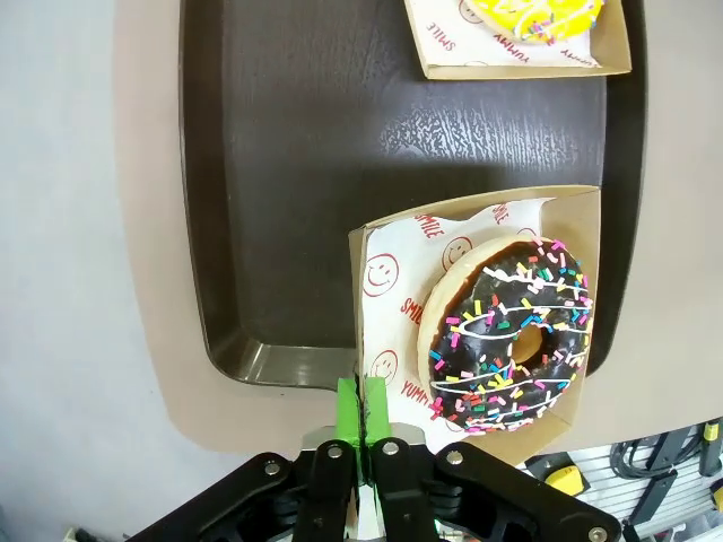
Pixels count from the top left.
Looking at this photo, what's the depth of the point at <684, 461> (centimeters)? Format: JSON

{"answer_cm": 52.9}

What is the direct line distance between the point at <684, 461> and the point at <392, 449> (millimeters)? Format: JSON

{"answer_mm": 793}

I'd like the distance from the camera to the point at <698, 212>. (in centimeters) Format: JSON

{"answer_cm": 24.3}

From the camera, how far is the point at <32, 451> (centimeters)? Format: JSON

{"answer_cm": 101.4}

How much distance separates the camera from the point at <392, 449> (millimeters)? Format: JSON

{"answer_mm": 100}

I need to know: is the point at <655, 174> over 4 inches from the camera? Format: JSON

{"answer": true}

